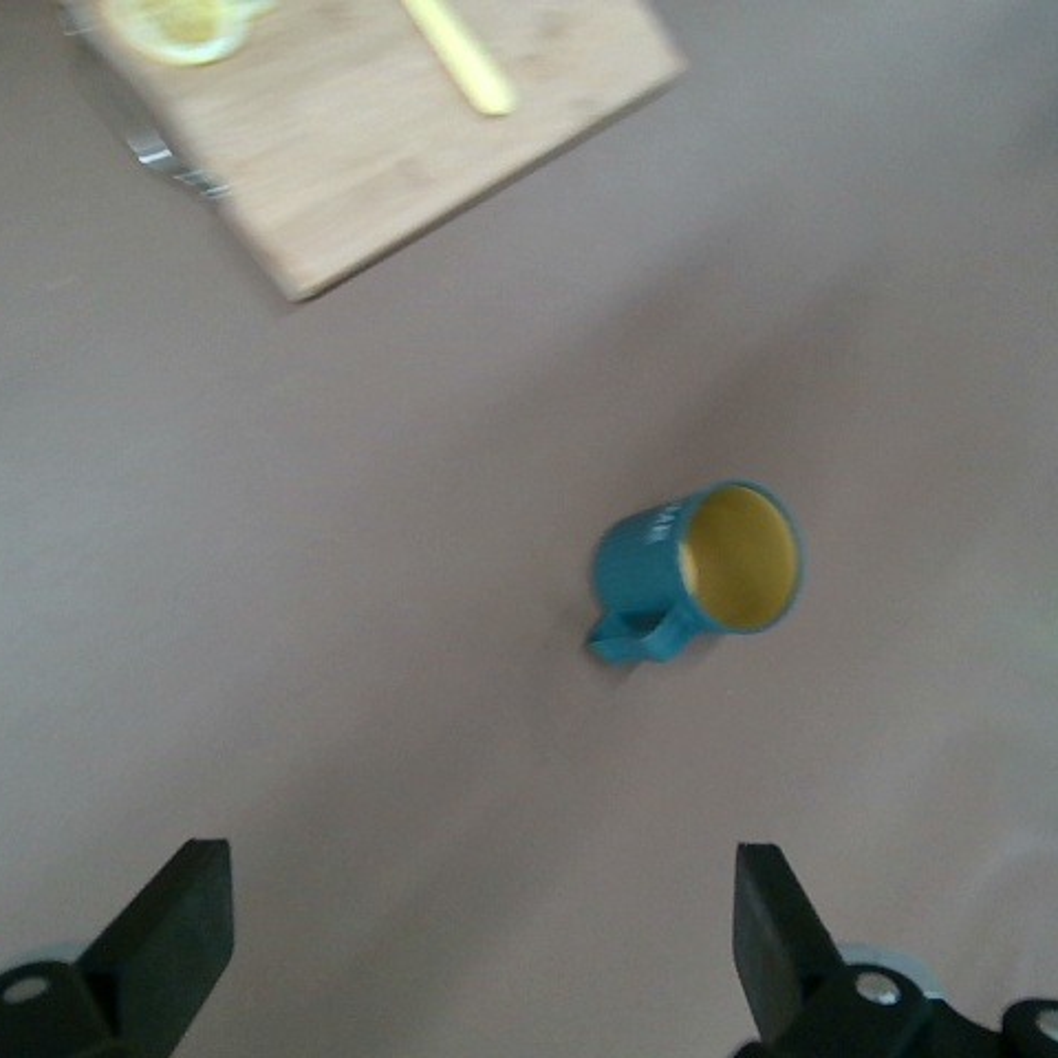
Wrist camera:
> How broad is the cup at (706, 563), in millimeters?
About 74 mm
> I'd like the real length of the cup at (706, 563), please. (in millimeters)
About 115 mm
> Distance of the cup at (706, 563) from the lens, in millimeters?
About 499 mm
